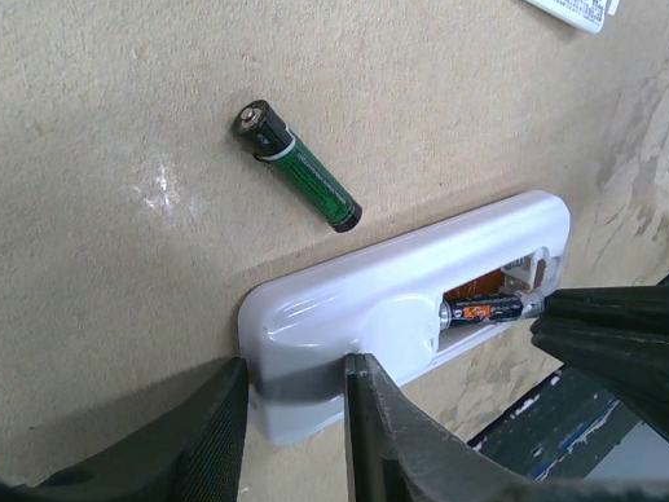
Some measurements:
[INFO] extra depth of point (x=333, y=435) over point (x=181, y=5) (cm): 8
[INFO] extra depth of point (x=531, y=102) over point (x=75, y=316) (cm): 8
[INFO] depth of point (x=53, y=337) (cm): 12
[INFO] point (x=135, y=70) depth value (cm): 11
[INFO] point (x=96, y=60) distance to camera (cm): 11
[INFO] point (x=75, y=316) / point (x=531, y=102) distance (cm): 16
